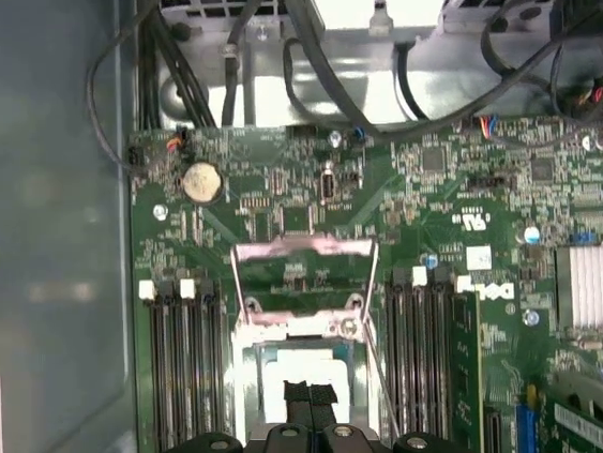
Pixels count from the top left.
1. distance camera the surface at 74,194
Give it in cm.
17.6 centimeters
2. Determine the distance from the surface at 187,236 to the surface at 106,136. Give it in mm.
65 millimeters
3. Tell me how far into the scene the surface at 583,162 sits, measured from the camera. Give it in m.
0.236 meters
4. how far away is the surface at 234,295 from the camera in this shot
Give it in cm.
22.8 centimeters
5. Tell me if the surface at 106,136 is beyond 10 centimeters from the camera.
yes
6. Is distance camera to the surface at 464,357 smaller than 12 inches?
yes
